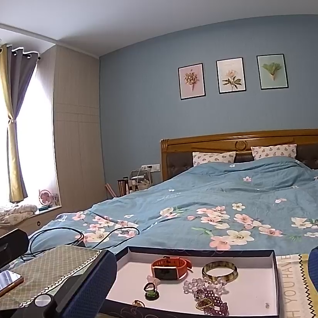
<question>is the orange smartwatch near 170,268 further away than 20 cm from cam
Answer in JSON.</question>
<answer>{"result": true}</answer>
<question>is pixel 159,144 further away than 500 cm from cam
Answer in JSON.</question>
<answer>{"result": false}</answer>
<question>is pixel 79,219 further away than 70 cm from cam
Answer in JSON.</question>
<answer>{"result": true}</answer>
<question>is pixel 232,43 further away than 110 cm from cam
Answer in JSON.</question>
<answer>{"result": true}</answer>
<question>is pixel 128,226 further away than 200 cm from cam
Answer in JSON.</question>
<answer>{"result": false}</answer>
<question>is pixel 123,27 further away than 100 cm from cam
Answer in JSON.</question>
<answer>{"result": true}</answer>
